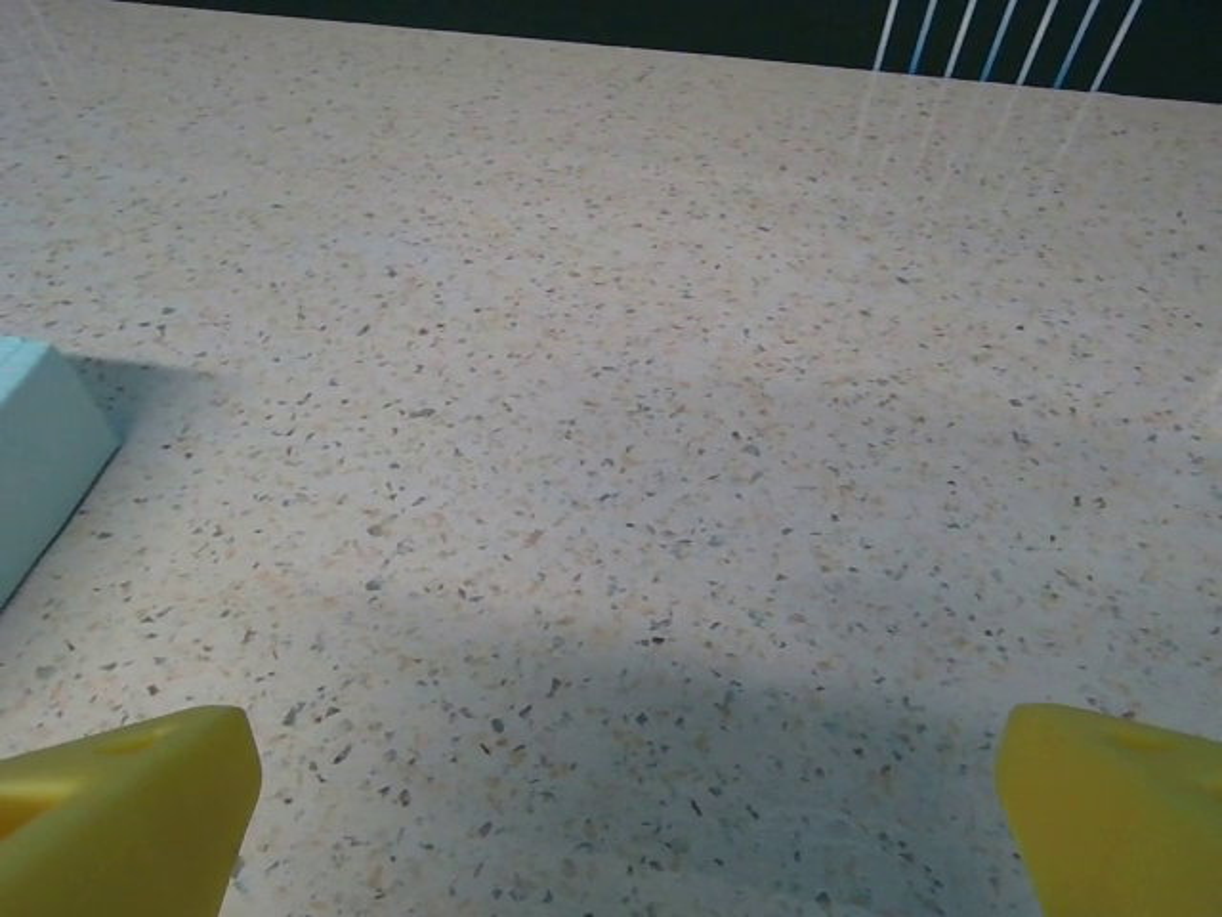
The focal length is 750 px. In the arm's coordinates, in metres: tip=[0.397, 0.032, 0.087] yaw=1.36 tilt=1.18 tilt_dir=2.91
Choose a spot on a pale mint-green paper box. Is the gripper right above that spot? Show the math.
Pale mint-green paper box: at (58, 440)
Going straight down, the gripper lands at: (611, 885)
Gap right in the picture: about -0.147 m
Gap up in the picture: about 0.100 m
Picture right, in the arm's axes = (cos(yaw), sin(yaw)) = (cos(1.36), sin(1.36)) = (0.209, 0.978)
Picture up, in the arm's axes = (-sin(yaw), cos(yaw)) = (-0.978, 0.209)
Move = gap right * picture right + gap up * picture up = -0.147 * (0.209, 0.978) + 0.100 * (-0.978, 0.209) = (-0.129, -0.123) m
Target = tip + move = (0.397, 0.032) + (-0.129, -0.123) = (0.268, -0.091) m
Length of the move = sqrt((-0.129)^2 + (-0.123)^2) = 0.178 m
Lined up (within 0.02 m)? 0.178 >= 0.02, so no
